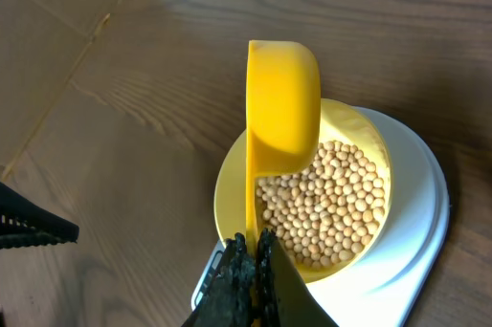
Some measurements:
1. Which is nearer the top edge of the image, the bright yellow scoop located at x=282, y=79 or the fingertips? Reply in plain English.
The bright yellow scoop located at x=282, y=79 is closer to the top edge than the fingertips.
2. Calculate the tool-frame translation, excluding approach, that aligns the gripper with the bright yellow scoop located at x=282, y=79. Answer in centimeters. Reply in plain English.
It's 1.4 cm right and 4.8 cm up in the gripper's frame.
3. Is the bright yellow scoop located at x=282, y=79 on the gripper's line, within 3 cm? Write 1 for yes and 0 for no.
0
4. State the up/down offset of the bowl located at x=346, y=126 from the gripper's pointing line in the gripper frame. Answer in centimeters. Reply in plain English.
0.4 cm up in the tool frame.
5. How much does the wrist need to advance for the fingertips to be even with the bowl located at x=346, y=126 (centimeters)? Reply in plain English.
Estimated 11.6 cm.
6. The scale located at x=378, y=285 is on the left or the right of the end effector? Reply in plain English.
Right, no doubt.
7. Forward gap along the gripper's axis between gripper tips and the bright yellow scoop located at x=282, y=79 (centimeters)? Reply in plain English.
4.2 cm in the pointing direction.
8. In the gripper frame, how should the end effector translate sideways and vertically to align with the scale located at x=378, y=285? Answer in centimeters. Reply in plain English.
The alignment correction needed for the scale located at x=378, y=285 in the end effector's frame is 8.1 cm right and 8.0 cm down.
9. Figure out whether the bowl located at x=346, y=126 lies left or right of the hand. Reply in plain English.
Right, I think.
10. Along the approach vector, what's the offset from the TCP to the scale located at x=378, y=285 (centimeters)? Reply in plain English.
It's 6.6 cm.
